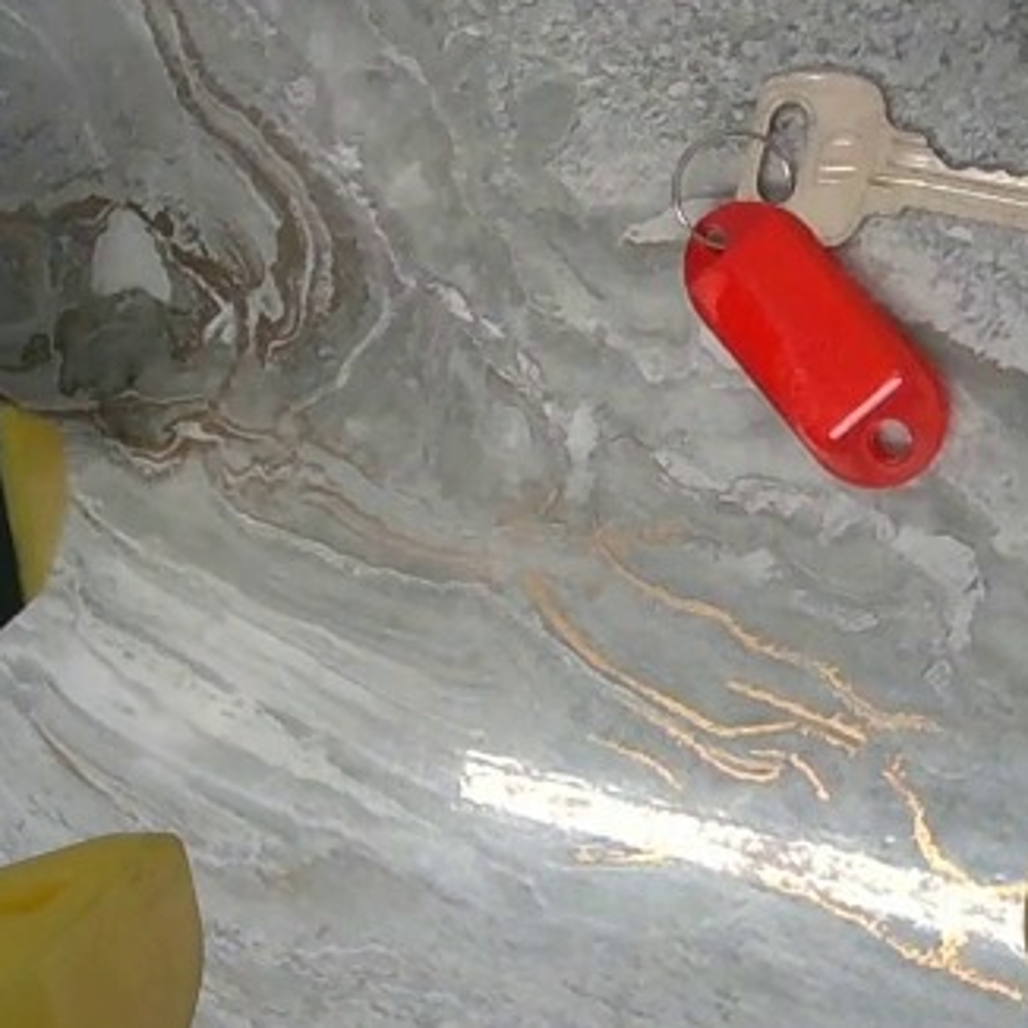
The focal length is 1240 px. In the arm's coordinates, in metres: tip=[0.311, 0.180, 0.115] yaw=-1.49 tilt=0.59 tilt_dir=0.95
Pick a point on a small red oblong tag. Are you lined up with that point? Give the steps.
Small red oblong tag: pixel (818, 342)
Where the gripper would land: (915, 604)
Gap right in the picture: about -0.012 m
Gap up in the picture: about 0.039 m
Picture right, in the arm's axes = (cos(yaw), sin(yaw)) = (cos(-1.49), sin(-1.49)) = (0.081, -0.997)
Picture up, in the arm's axes = (-sin(yaw), cos(yaw)) = (0.997, 0.081)
Move = gap right * picture right + gap up * picture up = -0.012 * (0.081, -0.997) + 0.039 * (0.997, 0.081) = (0.038, 0.015) m
Target = tip + move = (0.311, 0.180) + (0.038, 0.015) = (0.349, 0.195) m
Distance to move = sqrt(0.038^2 + 0.015^2) = 0.041 m
Lined up (within 0.02 m)? 0.041 >= 0.02, so no
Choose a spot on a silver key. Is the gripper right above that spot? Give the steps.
Silver key: pixel (925, 175)
Where the gripper would land: (915, 604)
Gap right in the picture: about 0.002 m
Gap up in the picture: about 0.063 m
Picture right, in the arm's axes = (cos(yaw), sin(yaw)) = (cos(-1.49), sin(-1.49)) = (0.081, -0.997)
Picture up, in the arm's axes = (-sin(yaw), cos(yaw)) = (0.997, 0.081)
Move = gap right * picture right + gap up * picture up = 0.002 * (0.081, -0.997) + 0.063 * (0.997, 0.081) = (0.063, 0.003) m
Target = tip + move = (0.311, 0.180) + (0.063, 0.003) = (0.374, 0.183) m
Distance to move = sqrt(0.063^2 + 0.003^2) = 0.063 m
Lined up (within 0.02 m)? 0.063 >= 0.02, so no
